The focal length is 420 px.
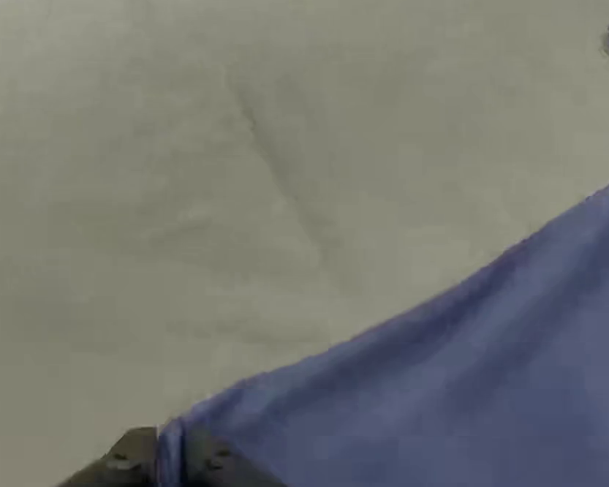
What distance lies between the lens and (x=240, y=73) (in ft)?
0.80

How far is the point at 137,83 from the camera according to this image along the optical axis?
0.793 ft

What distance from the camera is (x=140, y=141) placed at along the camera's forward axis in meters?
0.20

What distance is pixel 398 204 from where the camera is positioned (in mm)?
178

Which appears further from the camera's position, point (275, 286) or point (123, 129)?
point (123, 129)

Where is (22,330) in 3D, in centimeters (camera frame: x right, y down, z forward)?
(-11.0, 3.6, 13.5)

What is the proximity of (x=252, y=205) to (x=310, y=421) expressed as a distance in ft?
0.31

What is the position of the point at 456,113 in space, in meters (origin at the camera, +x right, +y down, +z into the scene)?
(0.087, -0.069, 0.219)

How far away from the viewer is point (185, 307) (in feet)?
0.48

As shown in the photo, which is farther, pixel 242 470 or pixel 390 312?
pixel 390 312

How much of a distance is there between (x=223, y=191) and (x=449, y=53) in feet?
0.63

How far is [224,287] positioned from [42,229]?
0.10 m

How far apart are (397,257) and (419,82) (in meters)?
0.13

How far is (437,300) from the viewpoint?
151mm

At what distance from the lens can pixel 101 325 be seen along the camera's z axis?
0.14 m

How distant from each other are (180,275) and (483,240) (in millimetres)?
125

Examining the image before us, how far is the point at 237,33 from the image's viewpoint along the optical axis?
0.28 m

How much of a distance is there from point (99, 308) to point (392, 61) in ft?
0.74

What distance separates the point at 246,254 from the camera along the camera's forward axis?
16.1 cm

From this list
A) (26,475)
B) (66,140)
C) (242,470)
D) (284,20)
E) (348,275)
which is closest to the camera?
(242,470)

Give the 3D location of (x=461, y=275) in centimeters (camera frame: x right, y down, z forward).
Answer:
(6.2, 1.2, 15.8)

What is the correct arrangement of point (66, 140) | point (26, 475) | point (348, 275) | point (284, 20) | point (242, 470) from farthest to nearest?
point (284, 20) → point (66, 140) → point (348, 275) → point (26, 475) → point (242, 470)

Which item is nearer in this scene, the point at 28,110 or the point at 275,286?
the point at 275,286
